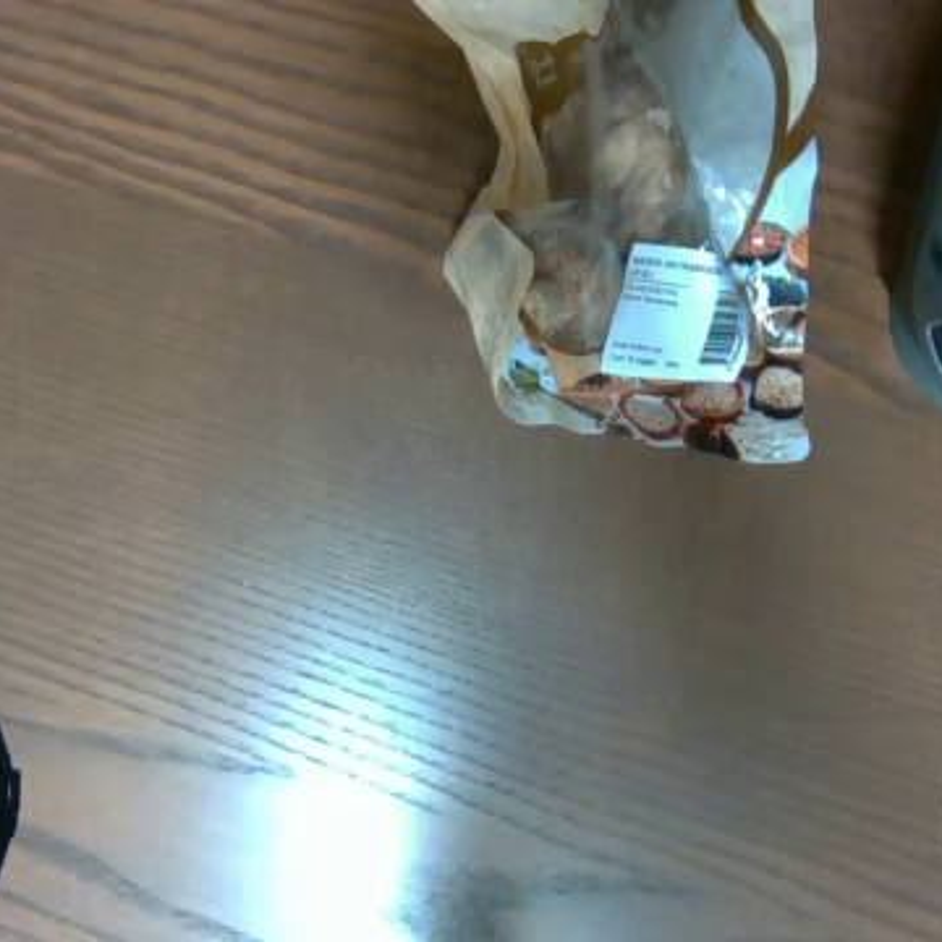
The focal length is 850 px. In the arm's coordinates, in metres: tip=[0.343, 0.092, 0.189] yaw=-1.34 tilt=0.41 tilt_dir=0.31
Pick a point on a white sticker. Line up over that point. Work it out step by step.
White sticker: pixel (681, 317)
Spot straight below the gripper: (434, 538)
Gap right in the picture ≈ 0.075 m
Gap up in the picture ≈ 0.073 m
Picture right, in the arm's axes = (cos(yaw), sin(yaw)) = (cos(-1.34), sin(-1.34)) = (0.229, -0.973)
Picture up, in the arm's axes = (-sin(yaw), cos(yaw)) = (0.973, 0.229)
Move = gap right * picture right + gap up * picture up = 0.075 * (0.229, -0.973) + 0.073 * (0.973, 0.229) = (0.088, -0.056) m
Target = tip + move = (0.343, 0.092) + (0.088, -0.056) = (0.431, 0.036) m
Distance to move = sqrt(0.088^2 + (-0.056)^2) = 0.104 m
Lined up already (within 0.02 m)? 0.104 >= 0.02, so no
